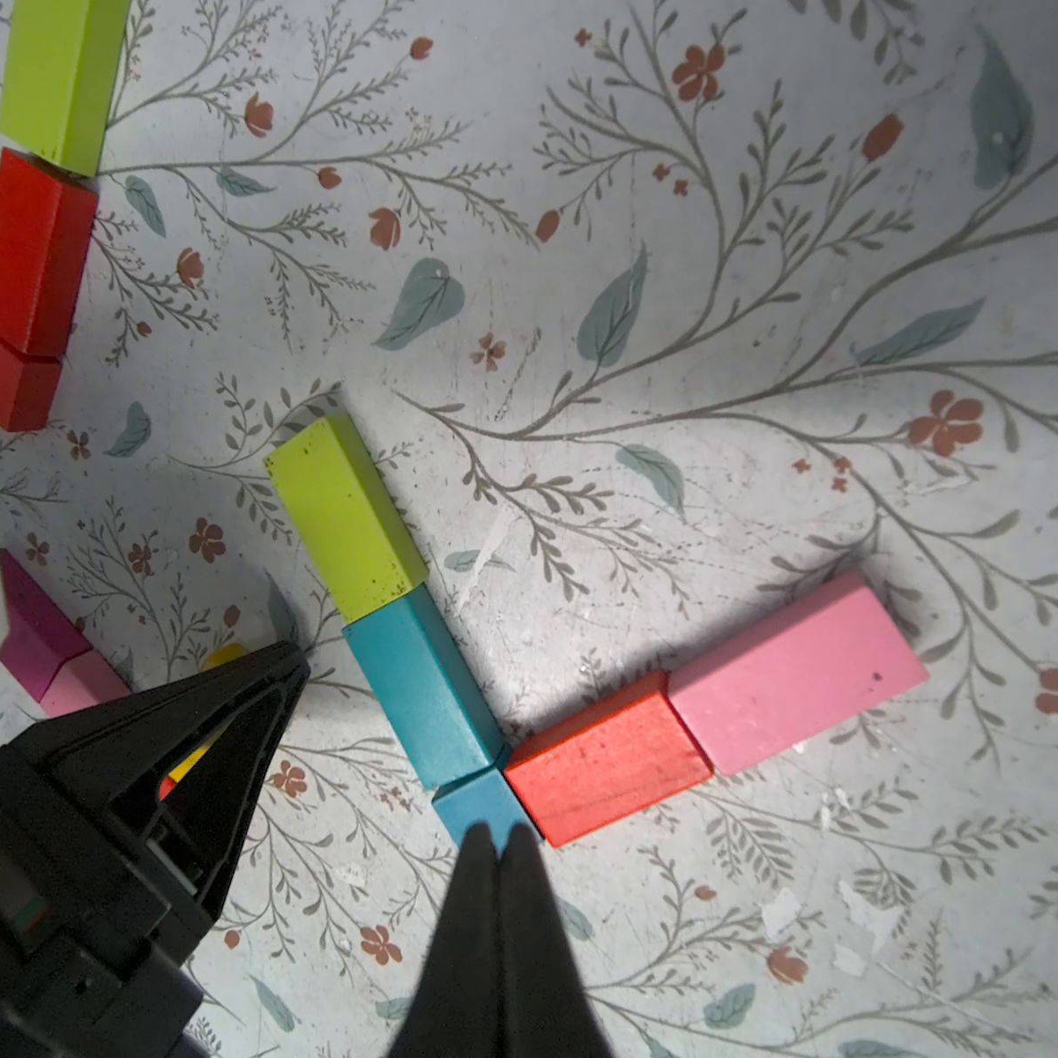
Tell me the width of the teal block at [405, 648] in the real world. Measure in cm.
3.2 cm
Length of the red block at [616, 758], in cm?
5.8 cm
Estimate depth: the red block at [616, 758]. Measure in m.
0.182 m
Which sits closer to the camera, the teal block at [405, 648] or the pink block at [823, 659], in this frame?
The pink block
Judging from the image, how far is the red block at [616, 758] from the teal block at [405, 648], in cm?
7.4 cm
